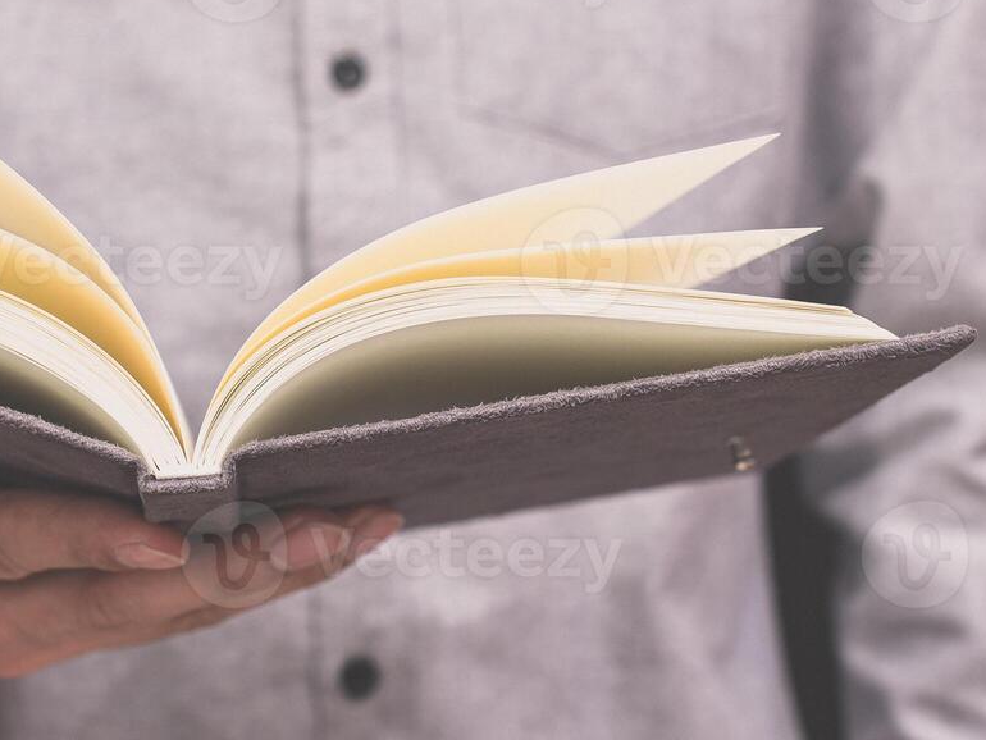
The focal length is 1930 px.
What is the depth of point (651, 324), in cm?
37.2
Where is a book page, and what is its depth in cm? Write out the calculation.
Position in the image: (516, 224)
Edges: (240, 348), (772, 137)
Apparent size = √((772 − 240)² + (348 − 137)²) = 572 px
Actual size ≈ 11.5 cm
Distance from the camera = focal length × actual size ÷ apparent size = 1930 × 11.5 ÷ 572 = 38.8 cm
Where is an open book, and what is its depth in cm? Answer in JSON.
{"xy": [94, 336], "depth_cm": 39.0}
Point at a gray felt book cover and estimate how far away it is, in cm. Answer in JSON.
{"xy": [266, 470], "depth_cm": 36.1}
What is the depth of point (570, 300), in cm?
36.7
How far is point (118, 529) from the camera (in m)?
0.385
